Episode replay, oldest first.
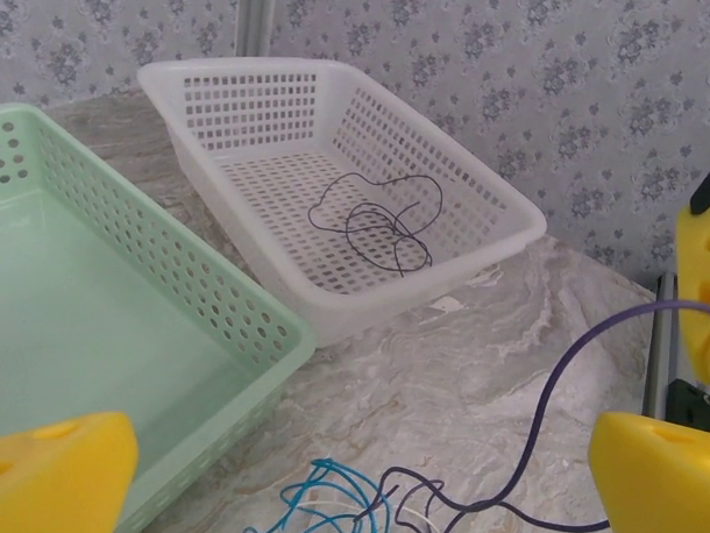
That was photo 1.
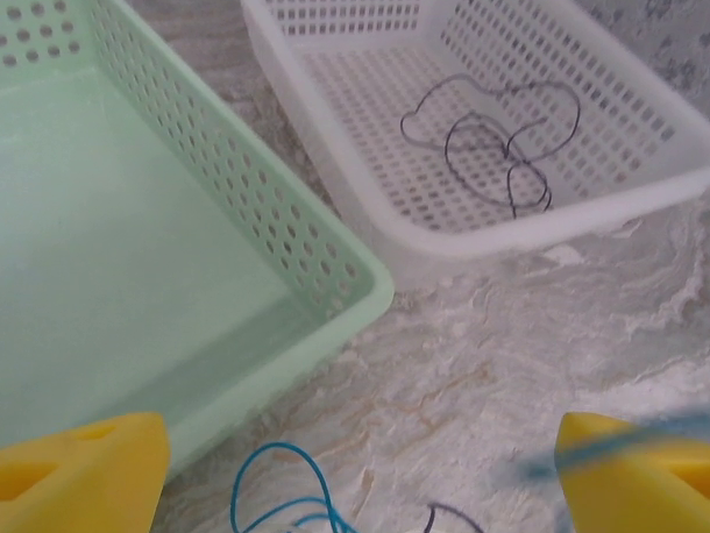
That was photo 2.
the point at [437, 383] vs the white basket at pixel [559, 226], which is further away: the point at [437, 383]
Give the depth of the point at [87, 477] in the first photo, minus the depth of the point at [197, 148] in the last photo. -0.213 meters
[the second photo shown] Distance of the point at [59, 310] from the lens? 0.252 meters
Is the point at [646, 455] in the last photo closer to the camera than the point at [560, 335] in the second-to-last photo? yes
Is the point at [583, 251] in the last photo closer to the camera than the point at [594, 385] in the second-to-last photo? yes
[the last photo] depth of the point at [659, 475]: 0.065 meters
